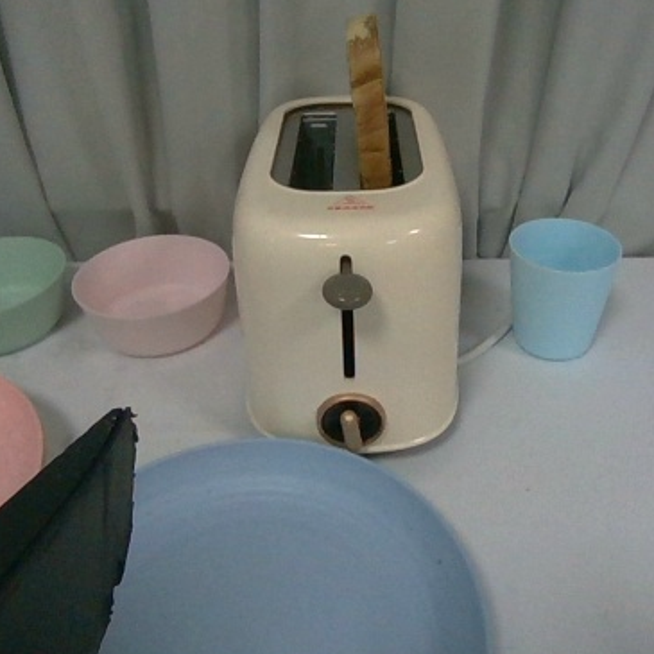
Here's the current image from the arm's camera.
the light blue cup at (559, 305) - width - 64 millimetres
